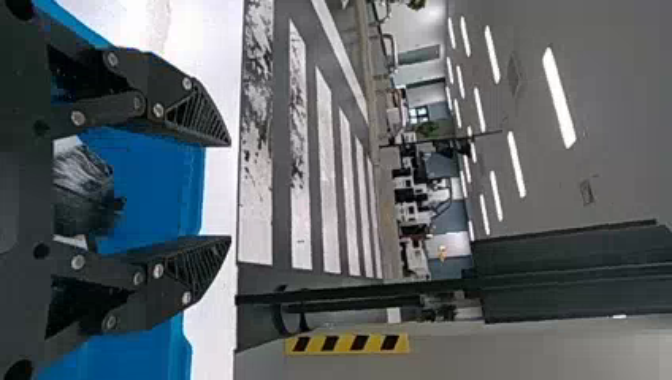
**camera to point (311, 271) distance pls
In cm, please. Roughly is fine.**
288 cm.

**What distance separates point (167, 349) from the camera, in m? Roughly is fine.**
0.25 m.

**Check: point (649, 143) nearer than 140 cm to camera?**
No.

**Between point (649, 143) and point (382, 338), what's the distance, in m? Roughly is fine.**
2.56 m.

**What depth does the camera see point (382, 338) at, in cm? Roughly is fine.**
207 cm.

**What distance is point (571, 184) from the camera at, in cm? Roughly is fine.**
410 cm.

